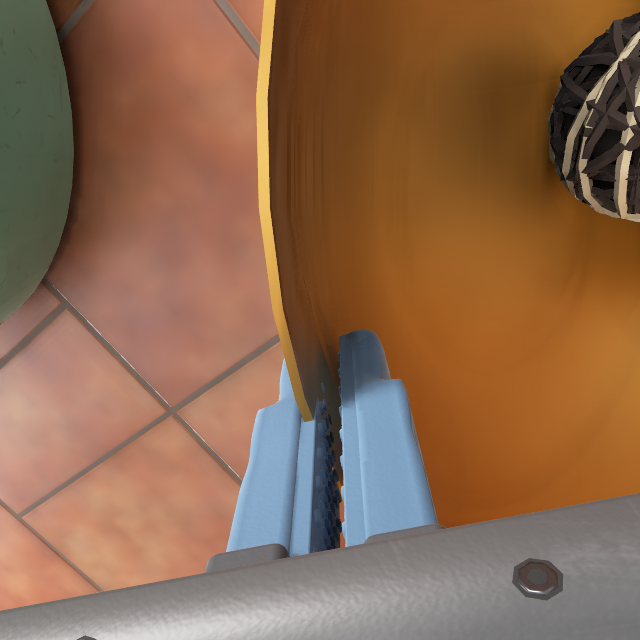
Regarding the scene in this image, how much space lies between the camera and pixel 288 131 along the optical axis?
0.390 feet

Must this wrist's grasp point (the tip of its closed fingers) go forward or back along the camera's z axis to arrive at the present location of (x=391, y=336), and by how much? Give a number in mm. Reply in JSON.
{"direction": "forward", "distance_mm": 26}

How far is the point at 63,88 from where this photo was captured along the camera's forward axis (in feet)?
1.350

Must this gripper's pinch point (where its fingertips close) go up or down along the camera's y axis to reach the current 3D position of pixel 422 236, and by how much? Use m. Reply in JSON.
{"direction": "up", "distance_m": 0.043}

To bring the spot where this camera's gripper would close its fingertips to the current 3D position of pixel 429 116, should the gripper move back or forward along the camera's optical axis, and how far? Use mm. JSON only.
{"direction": "forward", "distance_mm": 34}

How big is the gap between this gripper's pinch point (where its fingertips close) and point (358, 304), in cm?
2.2

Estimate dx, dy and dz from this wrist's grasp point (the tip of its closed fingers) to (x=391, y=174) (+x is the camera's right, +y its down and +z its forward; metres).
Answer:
(0.018, -0.061, 0.026)

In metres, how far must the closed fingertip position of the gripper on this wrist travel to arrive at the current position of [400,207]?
0.064

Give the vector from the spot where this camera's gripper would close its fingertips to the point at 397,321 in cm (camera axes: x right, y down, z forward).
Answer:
(2.1, -1.3, 3.1)

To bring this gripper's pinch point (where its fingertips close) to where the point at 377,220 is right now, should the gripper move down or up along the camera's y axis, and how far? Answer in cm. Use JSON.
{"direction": "up", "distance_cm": 4.5}

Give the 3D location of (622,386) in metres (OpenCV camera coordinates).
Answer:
(0.154, 0.034, 0.274)

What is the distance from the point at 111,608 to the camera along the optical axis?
0.065 m

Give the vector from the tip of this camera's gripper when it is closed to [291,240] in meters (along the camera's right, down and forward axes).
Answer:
(-0.011, -0.031, -0.032)

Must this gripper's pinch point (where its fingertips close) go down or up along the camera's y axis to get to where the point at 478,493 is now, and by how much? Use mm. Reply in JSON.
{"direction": "down", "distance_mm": 52}

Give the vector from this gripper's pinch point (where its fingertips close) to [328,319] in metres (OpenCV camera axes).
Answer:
(-0.003, -0.014, -0.004)

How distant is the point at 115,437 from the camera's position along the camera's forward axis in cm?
59.0

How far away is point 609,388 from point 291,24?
239 mm

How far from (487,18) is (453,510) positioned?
179mm

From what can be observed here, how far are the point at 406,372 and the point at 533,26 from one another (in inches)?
5.98

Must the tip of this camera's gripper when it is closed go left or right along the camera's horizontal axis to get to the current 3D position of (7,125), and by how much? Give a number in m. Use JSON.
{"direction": "left", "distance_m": 0.214}
